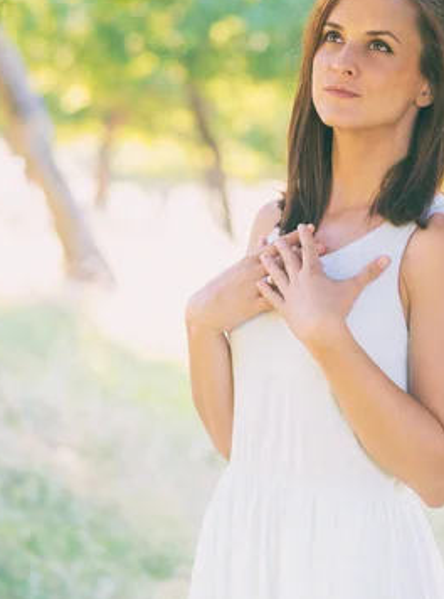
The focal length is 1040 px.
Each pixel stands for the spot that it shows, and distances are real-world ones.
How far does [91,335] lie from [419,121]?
7.95 meters

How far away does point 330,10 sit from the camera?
106 inches

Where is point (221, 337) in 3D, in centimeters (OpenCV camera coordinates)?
(0, 10, 269)

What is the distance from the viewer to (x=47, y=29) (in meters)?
17.0

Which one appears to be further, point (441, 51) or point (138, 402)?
point (138, 402)

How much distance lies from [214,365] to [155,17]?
48.4ft

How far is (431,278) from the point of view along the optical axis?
2373mm

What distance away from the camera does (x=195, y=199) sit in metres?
45.4

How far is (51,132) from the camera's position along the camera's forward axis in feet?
37.9

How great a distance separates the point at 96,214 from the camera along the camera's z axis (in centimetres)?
2322

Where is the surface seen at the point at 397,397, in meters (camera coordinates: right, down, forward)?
(0.39, 0.22, 2.30)

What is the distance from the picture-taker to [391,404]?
2.29 metres

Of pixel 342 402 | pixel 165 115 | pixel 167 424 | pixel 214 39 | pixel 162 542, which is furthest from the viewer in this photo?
pixel 165 115

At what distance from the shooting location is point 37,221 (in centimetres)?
2637

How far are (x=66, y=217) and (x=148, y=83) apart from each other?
8.06 metres

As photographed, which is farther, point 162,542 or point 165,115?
point 165,115

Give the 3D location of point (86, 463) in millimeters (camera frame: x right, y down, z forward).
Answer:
(-990, 1201, 7631)

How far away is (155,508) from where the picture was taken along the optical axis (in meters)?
7.10

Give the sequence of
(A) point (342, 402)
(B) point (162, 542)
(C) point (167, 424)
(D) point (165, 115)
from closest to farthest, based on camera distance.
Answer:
(A) point (342, 402)
(B) point (162, 542)
(C) point (167, 424)
(D) point (165, 115)

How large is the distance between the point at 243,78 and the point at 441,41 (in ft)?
51.9

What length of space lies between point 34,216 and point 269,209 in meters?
25.9

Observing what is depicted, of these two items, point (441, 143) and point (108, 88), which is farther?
point (108, 88)

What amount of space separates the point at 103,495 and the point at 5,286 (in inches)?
211
